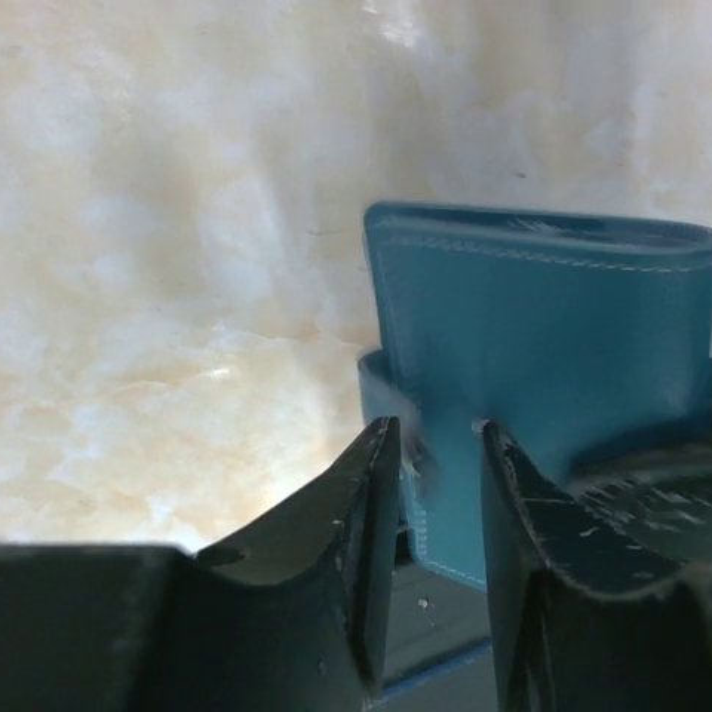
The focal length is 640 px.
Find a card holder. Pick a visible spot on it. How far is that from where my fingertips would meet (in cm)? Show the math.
Where the fingertips would meet: at (434, 439), depth ≈ 14.9 cm
Card holder: at (548, 307), depth ≈ 12.5 cm
Forward = object depth - fingertip depth = 12.5 - 14.9 = -2.4 cm
Right of the fingertips ≈ 2.2 cm
Down from the fingertips ≈ -2.9 cm
Distance = sqrt(forward^2 + right^2 + down^2) = sqrt((-2.4)^2 + 2.2^2 + (-2.9)^2) = 4.4 cm
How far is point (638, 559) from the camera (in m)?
0.073
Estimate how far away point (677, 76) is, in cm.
19.8
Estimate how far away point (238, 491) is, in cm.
20.8
